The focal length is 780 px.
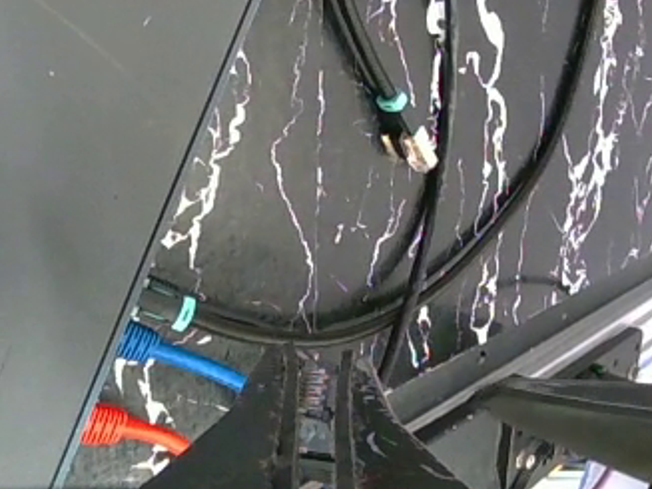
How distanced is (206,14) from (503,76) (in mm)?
230

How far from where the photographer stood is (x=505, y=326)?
0.462 meters

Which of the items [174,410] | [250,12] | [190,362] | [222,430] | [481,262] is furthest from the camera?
[481,262]

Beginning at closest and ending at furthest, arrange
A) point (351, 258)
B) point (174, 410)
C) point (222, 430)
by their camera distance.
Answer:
point (222, 430), point (174, 410), point (351, 258)

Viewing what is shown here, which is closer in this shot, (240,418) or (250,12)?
(240,418)

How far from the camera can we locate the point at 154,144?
0.663 feet

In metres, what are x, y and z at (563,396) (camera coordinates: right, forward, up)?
(0.050, 0.161, -0.032)

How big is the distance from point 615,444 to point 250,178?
16.8cm

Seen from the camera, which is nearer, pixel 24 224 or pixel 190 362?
pixel 24 224

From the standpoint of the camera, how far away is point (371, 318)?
35.7 cm

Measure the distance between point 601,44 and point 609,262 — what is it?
163 millimetres

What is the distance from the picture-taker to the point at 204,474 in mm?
85

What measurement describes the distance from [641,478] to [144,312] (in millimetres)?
139

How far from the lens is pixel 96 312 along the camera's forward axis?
0.655 ft

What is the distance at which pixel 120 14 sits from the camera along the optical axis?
188 mm

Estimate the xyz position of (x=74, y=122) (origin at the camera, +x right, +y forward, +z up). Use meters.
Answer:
(-0.059, 0.184, 0.029)

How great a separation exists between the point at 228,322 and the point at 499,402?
14.0 centimetres

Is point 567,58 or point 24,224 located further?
point 567,58

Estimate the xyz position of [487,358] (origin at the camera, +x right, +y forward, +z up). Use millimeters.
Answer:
(95, 454, -67)

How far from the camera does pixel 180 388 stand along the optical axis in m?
0.283

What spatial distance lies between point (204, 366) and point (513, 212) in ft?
0.734

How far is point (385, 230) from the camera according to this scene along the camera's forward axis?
0.354 metres

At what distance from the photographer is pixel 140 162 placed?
0.200m
